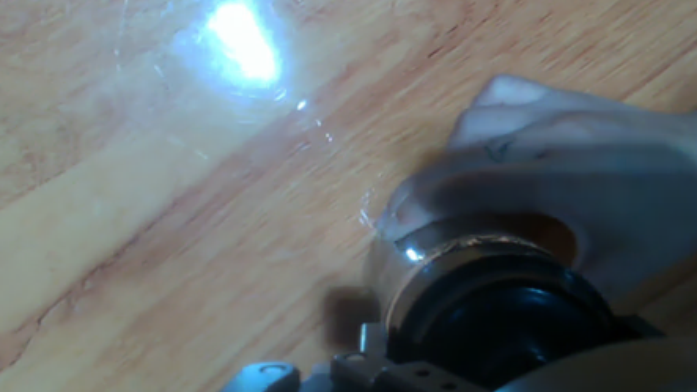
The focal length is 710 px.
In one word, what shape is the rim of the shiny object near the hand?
Round
The point at (x=290, y=21) is how far from the camera (mm)? Number only.
286
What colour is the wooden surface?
Light brown
Less than 500 millimeters between the lens and the point at (x=29, y=345)? True or false?
True.
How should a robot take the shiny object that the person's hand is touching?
Grip it gently by its sides, keeping clear of the person's fingers, and lift once they let go.
I need to know which of the point at (x=137, y=373) and the spot at (x=504, y=331) is farther from the camera.
point at (x=137, y=373)
